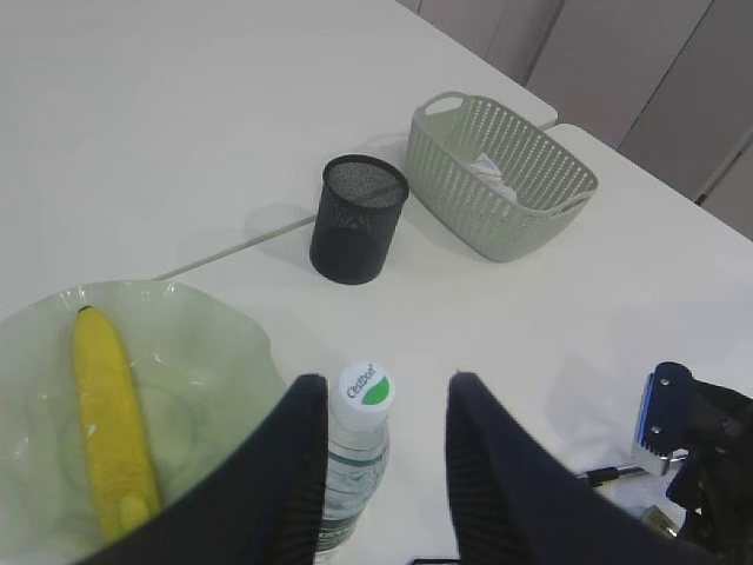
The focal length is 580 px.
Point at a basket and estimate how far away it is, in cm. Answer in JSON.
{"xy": [553, 183], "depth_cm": 71.3}
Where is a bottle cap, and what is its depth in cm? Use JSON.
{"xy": [361, 400], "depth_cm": 28.9}
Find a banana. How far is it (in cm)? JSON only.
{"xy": [119, 464], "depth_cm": 37.3}
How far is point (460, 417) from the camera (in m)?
0.10
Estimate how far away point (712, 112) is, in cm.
174.5
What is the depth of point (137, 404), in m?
0.41
